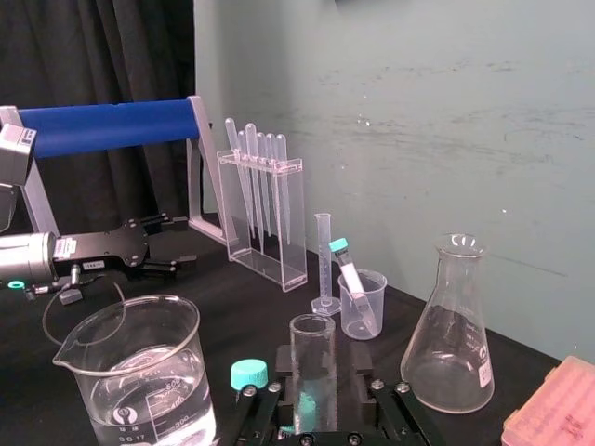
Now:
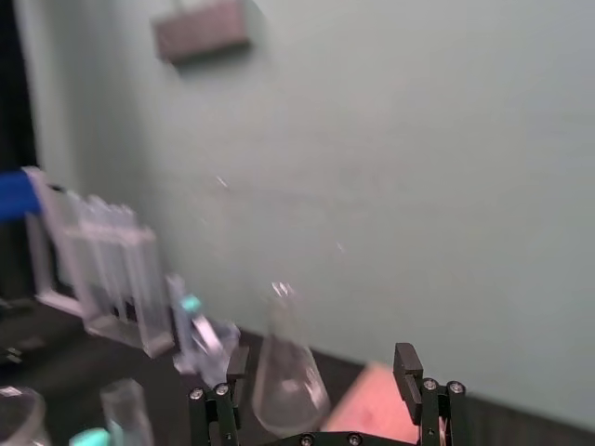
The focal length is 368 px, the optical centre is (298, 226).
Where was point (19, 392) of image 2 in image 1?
[181, 301]
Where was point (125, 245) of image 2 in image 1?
[273, 174]
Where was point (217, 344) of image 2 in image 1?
[362, 294]
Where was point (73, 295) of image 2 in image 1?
[218, 224]
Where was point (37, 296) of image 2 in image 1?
[188, 220]
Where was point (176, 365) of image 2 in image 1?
[312, 307]
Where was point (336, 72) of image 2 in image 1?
out of view
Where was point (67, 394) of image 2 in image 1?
[211, 312]
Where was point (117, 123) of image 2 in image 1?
[267, 59]
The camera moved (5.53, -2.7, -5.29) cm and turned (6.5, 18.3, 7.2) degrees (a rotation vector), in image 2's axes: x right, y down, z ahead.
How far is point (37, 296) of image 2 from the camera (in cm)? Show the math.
Match in image 1: (188, 220)
Lens distortion: small
Without the rotation = (188, 220) rotated by (-6.5, -18.3, -7.2) degrees = (43, 289)
Parallax in y = 289 - 296 = -7 px, too small to triangulate
Depth ≈ 76.7 cm
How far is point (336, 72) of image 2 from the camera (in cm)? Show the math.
Match in image 1: out of view, so can't triangulate
Depth ≈ 67.8 cm
